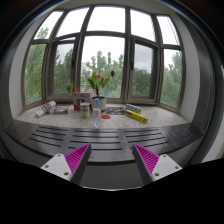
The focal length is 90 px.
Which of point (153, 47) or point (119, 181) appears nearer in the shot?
point (119, 181)

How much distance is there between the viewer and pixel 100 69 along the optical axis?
116.8cm

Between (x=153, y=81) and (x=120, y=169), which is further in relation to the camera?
(x=153, y=81)

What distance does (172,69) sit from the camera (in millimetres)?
1033

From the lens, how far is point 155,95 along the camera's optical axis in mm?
1307

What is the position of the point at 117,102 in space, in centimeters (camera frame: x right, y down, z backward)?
(8.3, -14.3, -135.8)

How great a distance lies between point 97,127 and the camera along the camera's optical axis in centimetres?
67.1

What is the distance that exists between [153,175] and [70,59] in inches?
56.51

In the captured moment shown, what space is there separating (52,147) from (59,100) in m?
0.954

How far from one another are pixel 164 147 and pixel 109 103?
1.024 meters

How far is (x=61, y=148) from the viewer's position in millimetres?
409

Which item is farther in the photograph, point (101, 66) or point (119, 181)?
point (101, 66)

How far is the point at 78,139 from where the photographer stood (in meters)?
0.513

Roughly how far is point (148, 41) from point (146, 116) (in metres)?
1.185

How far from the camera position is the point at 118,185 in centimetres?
54.1

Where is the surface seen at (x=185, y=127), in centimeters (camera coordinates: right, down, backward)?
(83.2, 18.0, -70.8)

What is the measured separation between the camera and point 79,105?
97.5 centimetres
